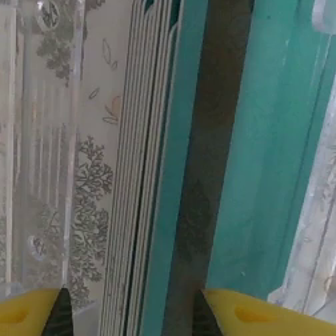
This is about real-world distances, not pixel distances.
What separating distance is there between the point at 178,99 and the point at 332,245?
97 millimetres

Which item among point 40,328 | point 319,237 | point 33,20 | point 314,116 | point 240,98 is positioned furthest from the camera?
point 33,20

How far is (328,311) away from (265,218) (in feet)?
0.214

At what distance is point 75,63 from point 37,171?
5.8 cm

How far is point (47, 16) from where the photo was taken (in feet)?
0.665

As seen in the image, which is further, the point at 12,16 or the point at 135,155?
the point at 12,16

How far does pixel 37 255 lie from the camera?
25.1 cm

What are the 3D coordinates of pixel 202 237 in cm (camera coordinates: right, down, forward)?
(0.7, 1.4, 11.0)

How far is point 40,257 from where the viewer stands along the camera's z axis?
0.823 feet

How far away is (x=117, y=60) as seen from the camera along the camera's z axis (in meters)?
0.189

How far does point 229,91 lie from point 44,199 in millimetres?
157

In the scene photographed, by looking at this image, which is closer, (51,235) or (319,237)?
(319,237)

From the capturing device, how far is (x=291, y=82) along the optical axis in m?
0.111

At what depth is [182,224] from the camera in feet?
0.340

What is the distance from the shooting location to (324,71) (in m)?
0.118

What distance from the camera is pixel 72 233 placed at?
232mm

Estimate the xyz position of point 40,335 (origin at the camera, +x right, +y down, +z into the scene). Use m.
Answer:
(-0.018, 0.024, 0.075)

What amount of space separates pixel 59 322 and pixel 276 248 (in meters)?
0.066

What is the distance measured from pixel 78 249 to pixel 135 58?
0.513ft

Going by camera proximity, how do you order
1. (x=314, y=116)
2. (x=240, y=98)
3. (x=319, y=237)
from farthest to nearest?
(x=319, y=237)
(x=314, y=116)
(x=240, y=98)

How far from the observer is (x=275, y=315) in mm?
82

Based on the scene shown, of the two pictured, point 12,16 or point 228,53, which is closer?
point 228,53

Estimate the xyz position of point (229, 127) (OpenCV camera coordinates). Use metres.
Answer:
(0.012, -0.008, 0.102)
